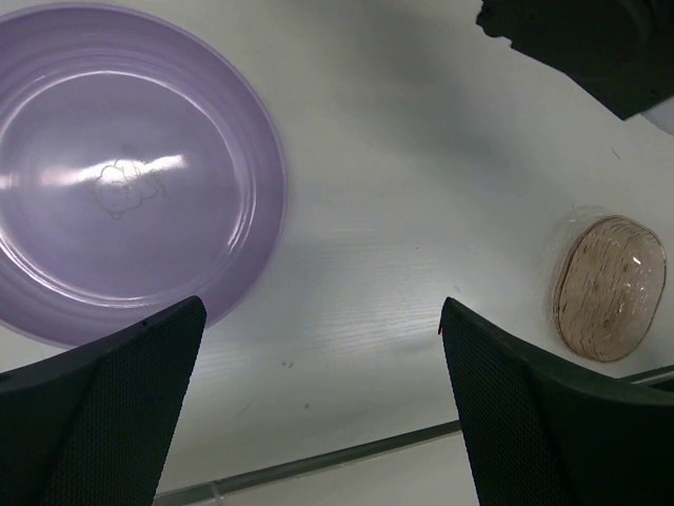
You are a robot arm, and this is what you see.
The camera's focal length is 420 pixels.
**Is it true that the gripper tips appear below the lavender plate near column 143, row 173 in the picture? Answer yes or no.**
yes

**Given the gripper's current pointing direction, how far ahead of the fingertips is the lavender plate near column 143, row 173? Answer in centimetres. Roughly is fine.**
12

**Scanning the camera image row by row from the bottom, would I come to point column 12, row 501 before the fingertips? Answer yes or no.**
yes

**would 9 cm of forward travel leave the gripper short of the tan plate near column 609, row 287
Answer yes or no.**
yes

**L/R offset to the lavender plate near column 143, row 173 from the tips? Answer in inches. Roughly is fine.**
left by 5

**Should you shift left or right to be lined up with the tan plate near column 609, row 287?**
right

